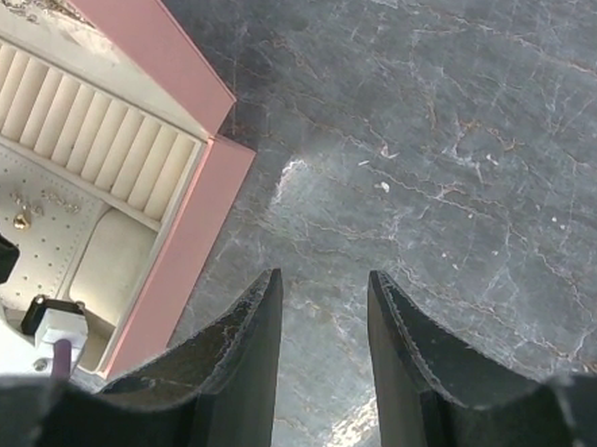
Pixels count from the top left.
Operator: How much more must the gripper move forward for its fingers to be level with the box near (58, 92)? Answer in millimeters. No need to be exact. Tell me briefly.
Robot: Around 211 mm forward.
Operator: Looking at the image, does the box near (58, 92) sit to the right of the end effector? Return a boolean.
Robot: False
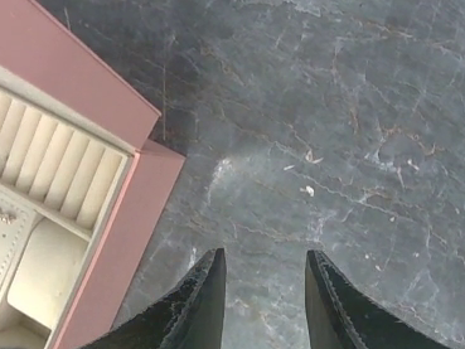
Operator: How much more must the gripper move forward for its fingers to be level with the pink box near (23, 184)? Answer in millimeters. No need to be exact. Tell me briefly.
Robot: Around 146 mm forward.
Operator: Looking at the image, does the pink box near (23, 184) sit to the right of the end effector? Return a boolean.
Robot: False
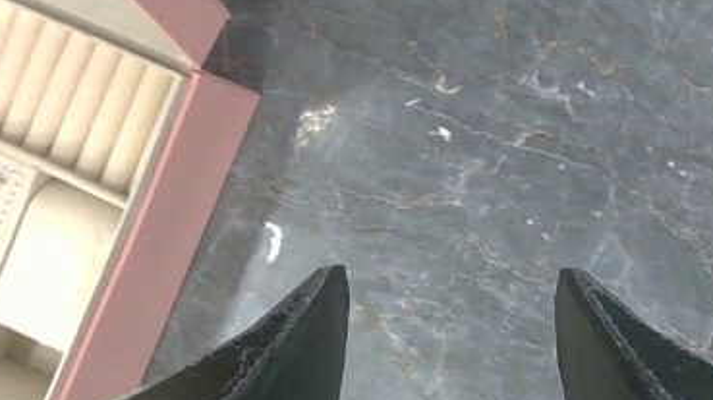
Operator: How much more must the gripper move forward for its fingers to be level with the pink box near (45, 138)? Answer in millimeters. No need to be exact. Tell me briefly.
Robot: Around 157 mm forward.
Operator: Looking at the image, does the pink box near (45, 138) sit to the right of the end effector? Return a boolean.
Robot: False
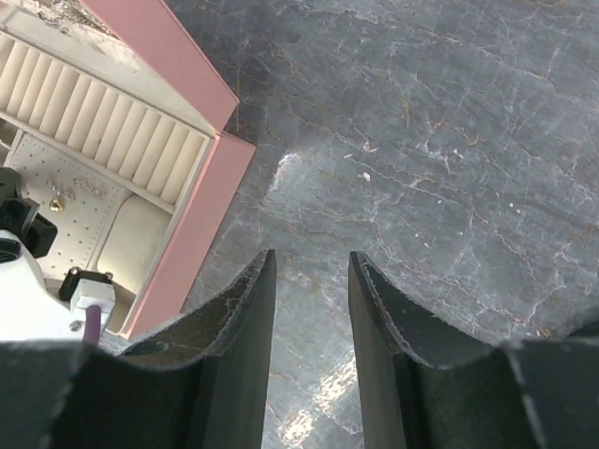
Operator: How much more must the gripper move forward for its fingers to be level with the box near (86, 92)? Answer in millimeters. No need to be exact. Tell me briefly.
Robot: Around 216 mm forward.
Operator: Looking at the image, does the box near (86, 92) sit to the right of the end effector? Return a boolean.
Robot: False
